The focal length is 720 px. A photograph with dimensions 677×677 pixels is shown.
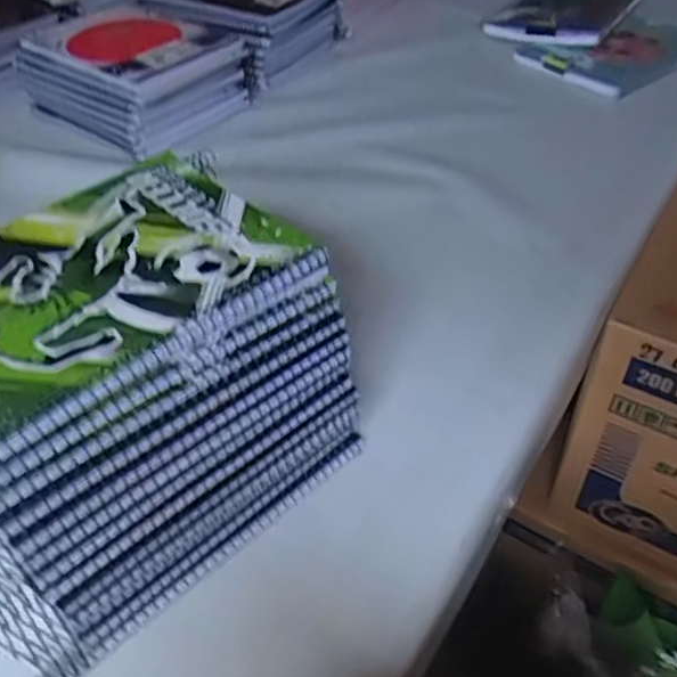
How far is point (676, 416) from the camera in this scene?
62.7 cm

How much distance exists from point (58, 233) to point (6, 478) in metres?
0.15

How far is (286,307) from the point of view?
368 millimetres

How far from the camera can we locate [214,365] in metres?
0.35

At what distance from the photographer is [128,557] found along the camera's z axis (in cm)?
35.4

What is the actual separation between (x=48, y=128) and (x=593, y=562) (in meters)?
0.78

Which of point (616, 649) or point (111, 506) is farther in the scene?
point (616, 649)

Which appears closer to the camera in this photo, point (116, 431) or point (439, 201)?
point (116, 431)

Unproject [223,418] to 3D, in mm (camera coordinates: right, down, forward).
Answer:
(-57, 40, 361)

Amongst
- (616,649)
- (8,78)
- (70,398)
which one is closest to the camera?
(70,398)

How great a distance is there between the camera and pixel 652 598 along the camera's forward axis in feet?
2.55

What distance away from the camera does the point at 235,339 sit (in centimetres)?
35.4

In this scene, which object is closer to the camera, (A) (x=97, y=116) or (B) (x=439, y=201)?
(B) (x=439, y=201)

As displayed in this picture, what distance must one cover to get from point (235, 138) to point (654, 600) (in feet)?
2.22

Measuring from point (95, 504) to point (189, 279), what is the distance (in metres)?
0.12

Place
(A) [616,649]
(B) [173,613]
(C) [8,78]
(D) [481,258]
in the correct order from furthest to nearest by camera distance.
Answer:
1. (C) [8,78]
2. (A) [616,649]
3. (D) [481,258]
4. (B) [173,613]

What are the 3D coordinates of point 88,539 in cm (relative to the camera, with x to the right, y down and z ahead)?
(-11.5, 9.2, 33.3)

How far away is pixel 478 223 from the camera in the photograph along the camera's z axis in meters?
0.62

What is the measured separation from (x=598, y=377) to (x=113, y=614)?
46.0cm

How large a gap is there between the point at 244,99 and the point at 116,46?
5.67 inches

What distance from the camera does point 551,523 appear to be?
0.80 m

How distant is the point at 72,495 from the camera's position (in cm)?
32.0

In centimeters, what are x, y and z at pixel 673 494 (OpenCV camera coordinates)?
(31.9, 14.8, 68.4)
